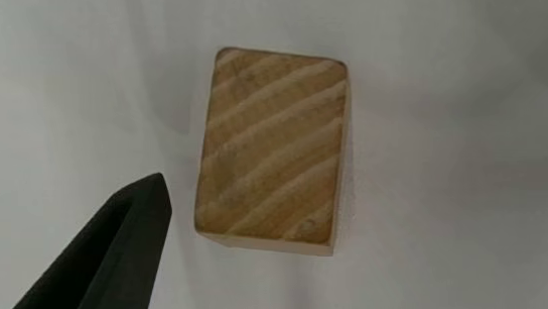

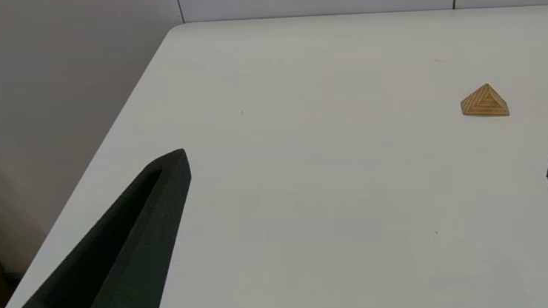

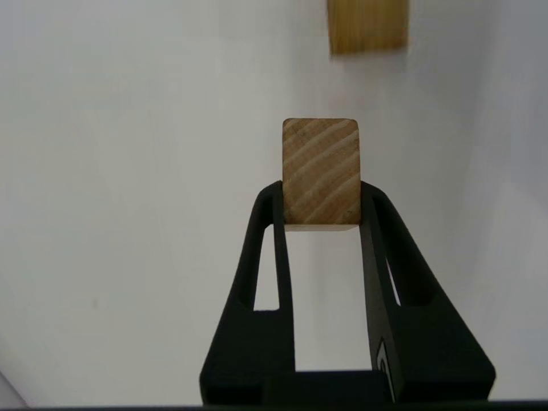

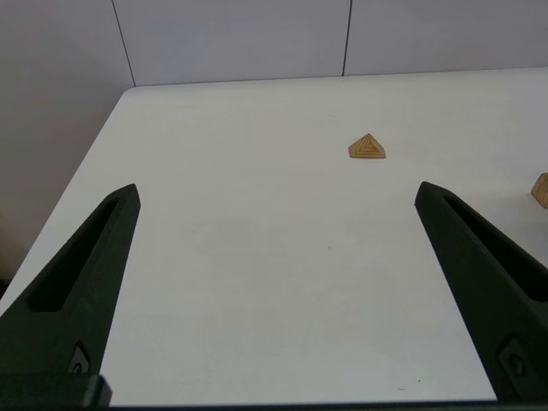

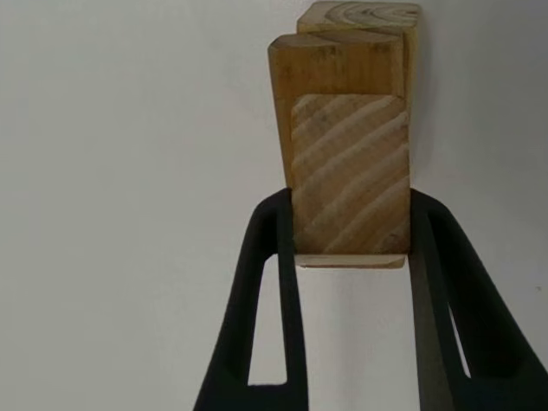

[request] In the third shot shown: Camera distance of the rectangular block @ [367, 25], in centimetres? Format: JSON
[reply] {"answer_cm": 13.2}
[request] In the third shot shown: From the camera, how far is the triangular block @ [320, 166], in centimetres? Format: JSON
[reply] {"answer_cm": 11.9}
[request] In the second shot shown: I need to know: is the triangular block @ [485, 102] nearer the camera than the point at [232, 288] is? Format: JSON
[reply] {"answer": false}
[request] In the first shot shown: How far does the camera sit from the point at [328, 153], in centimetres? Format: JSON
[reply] {"answer_cm": 12.1}
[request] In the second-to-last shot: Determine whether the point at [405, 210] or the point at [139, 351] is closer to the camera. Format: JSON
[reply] {"answer": "point at [139, 351]"}
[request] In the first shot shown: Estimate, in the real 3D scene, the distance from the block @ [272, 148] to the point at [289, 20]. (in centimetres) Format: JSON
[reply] {"answer_cm": 2.3}
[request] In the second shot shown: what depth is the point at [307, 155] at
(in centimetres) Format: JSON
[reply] {"answer_cm": 45.9}
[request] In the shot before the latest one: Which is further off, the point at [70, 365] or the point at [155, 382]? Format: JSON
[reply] {"answer": "point at [155, 382]"}
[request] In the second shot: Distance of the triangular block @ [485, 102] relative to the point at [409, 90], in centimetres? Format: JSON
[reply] {"answer_cm": 8.8}
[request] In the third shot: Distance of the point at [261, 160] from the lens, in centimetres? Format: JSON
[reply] {"answer_cm": 22.0}
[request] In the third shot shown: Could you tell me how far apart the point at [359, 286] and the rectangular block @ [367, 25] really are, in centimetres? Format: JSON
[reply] {"answer_cm": 18.0}
